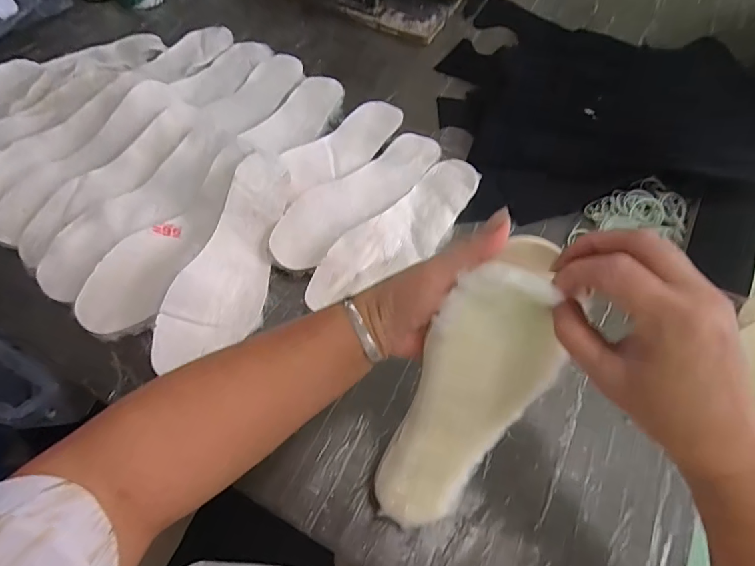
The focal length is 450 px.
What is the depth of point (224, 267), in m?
0.487
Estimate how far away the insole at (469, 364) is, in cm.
32.9
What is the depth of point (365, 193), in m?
0.546
